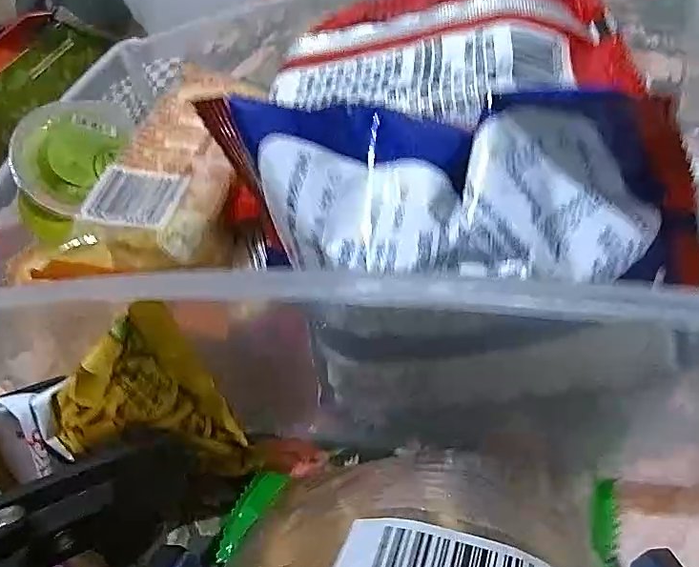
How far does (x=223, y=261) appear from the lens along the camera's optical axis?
0.486 feet

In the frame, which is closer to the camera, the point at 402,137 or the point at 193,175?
the point at 402,137

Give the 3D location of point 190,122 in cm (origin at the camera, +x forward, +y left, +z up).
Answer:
(16.8, 4.8, 4.9)

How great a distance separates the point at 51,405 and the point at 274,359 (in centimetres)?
5.6

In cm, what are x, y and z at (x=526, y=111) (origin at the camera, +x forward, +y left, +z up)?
(10.0, -3.1, 3.2)

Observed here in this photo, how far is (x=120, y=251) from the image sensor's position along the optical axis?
0.141 meters

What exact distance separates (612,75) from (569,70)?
11 mm

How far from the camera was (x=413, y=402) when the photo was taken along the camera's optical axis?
126mm

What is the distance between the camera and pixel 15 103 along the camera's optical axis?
4.237ft

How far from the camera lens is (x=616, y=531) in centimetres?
11.4

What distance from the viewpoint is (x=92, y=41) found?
4.918 ft

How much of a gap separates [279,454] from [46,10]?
166.5 cm

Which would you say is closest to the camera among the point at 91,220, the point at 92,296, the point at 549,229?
the point at 549,229

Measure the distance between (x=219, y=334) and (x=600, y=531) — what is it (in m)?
0.095

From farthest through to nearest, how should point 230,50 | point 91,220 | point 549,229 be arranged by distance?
point 230,50 → point 91,220 → point 549,229

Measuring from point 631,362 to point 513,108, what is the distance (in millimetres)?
49

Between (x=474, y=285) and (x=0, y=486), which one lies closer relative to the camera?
(x=474, y=285)

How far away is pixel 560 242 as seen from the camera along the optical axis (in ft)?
0.327

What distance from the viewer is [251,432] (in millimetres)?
167

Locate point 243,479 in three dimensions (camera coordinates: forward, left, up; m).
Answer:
(0.156, 0.030, -0.054)

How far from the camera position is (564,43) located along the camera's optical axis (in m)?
0.143

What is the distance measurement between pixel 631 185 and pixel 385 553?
0.082 meters

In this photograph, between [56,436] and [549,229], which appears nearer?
[549,229]
